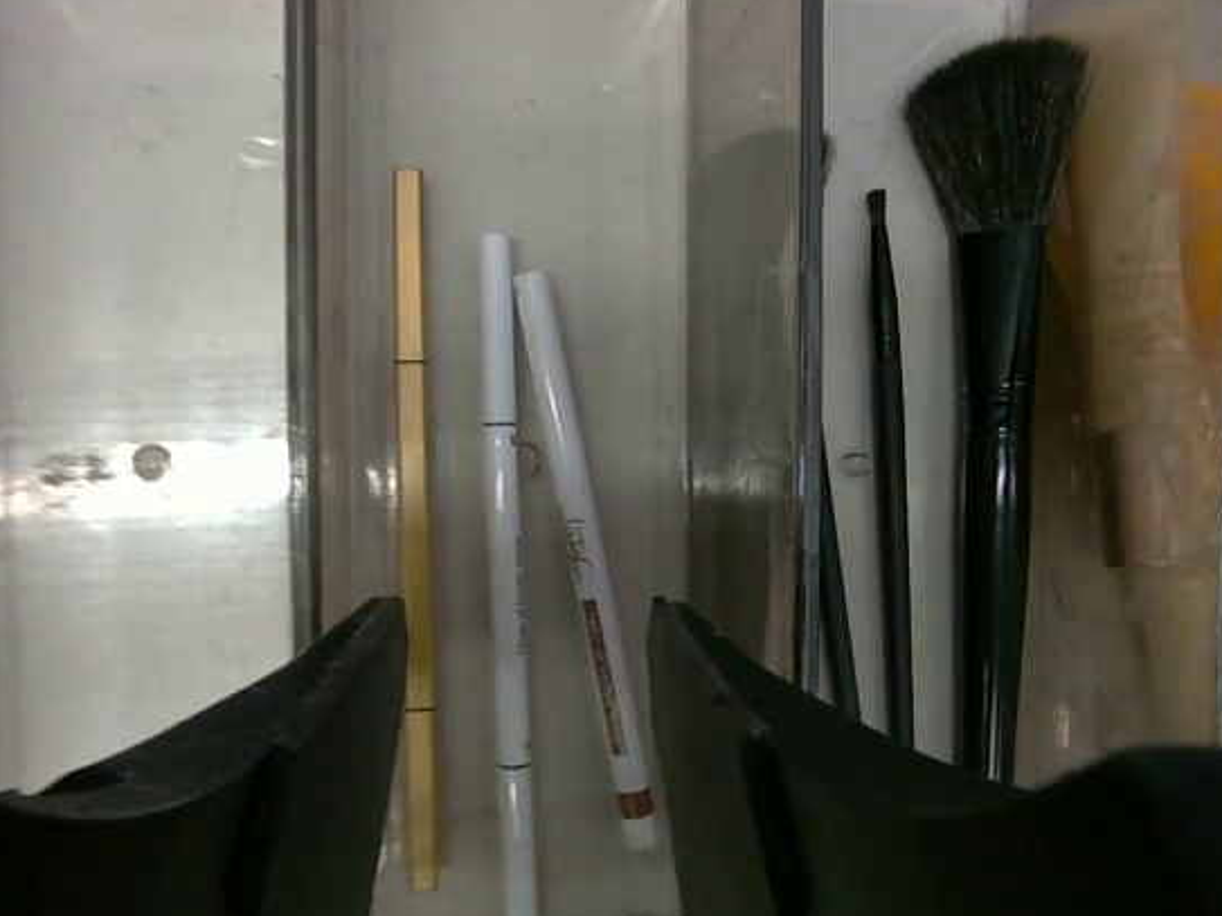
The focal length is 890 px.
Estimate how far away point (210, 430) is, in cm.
18.9
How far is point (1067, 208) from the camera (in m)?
0.20
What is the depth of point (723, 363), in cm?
19.0
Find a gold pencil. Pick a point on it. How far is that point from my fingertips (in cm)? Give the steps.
Where the fingertips would meet: pixel (523, 616), depth ≈ 14.9 cm
Gold pencil: pixel (412, 521), depth ≈ 19.4 cm
Ahead = object depth - fingertip depth = 19.4 - 14.9 = 4.5 cm
Right of the fingertips ≈ -2.4 cm
Down from the fingertips ≈ -1.4 cm
Distance = √(ahead² + right² + down²) = √(4.5² + (-2.4)² + (-1.4)²) = 5.3 cm
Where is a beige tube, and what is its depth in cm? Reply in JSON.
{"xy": [1144, 385], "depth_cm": 17.8}
